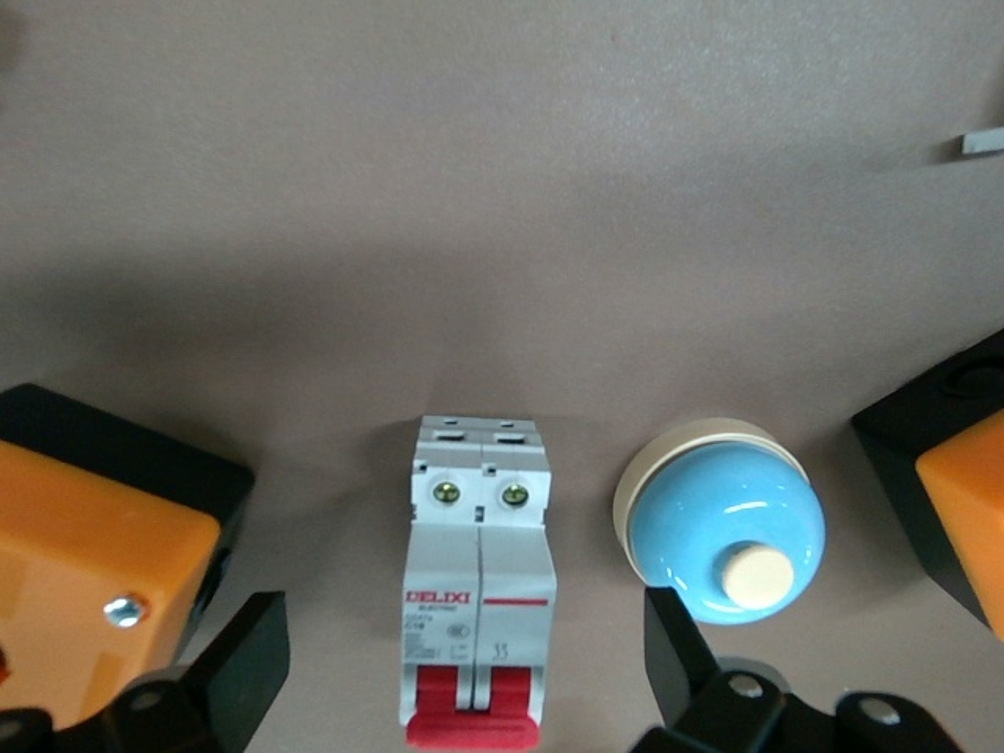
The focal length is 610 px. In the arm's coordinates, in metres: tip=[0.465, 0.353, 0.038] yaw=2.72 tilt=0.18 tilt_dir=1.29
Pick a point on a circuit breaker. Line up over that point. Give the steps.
Circuit breaker: pixel (479, 603)
Where the gripper would land: (465, 599)
Gap right in the picture: about 0.004 m
Gap up in the picture: about 0.015 m
Picture right, in the arm's axes = (cos(yaw), sin(yaw)) = (cos(2.72), sin(2.72)) = (-0.912, 0.409)
Picture up, in the arm's axes = (-sin(yaw), cos(yaw)) = (-0.409, -0.912)
Move = gap right * picture right + gap up * picture up = 0.004 * (-0.912, 0.409) + 0.015 * (-0.409, -0.912) = (-0.010, -0.012) m
New position = tip + move = (0.465, 0.353) + (-0.010, -0.012) = (0.455, 0.341) m
Length of the move = sqrt((-0.010)^2 + (-0.012)^2) = 0.016 m
Lined up before the move (within 0.02 m)? 0.016 < 0.02, so yes
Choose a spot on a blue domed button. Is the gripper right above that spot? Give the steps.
Blue domed button: pixel (722, 524)
Where the gripper would land: (465, 599)
Gap right in the picture: about 0.073 m
Gap up in the picture: about 0.015 m
Picture right, in the arm's axes = (cos(yaw), sin(yaw)) = (cos(2.72), sin(2.72)) = (-0.912, 0.409)
Picture up, in the arm's axes = (-sin(yaw), cos(yaw)) = (-0.409, -0.912)
Move = gap right * picture right + gap up * picture up = 0.073 * (-0.912, 0.409) + 0.015 * (-0.409, -0.912) = (-0.073, 0.016) m
New position = tip + move = (0.465, 0.353) + (-0.073, 0.016) = (0.392, 0.369) m
Length of the move = sqrt((-0.073)^2 + 0.016^2) = 0.075 m
Lined up (within 0.02 m)? 0.075 >= 0.02, so no
